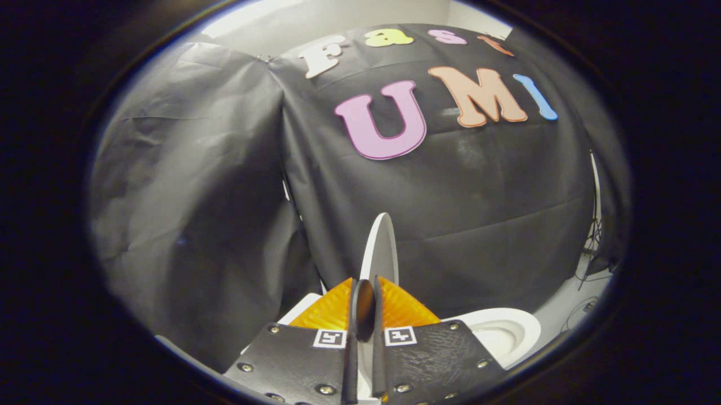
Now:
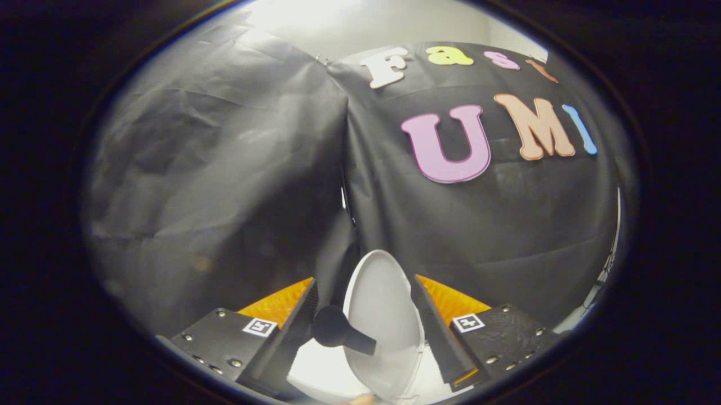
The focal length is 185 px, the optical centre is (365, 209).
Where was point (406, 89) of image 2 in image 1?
[340, 74]
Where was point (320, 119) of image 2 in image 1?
[253, 117]
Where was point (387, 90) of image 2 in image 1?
[321, 78]
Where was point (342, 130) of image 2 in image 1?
[276, 124]
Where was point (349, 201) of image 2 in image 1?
[290, 191]
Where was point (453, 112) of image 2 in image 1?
[384, 90]
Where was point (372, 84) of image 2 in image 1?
[307, 75]
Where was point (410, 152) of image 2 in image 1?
[346, 134]
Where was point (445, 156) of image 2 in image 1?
[379, 133]
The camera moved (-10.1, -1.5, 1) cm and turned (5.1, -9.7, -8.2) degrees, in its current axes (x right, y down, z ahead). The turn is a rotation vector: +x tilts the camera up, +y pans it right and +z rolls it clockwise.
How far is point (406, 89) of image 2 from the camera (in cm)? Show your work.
In image 1: (340, 74)
Lens distortion: too large to triangulate
Depth ~ 65.9 cm
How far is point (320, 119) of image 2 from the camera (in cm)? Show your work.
In image 1: (253, 117)
Lens distortion: too large to triangulate
Depth ~ 55.7 cm
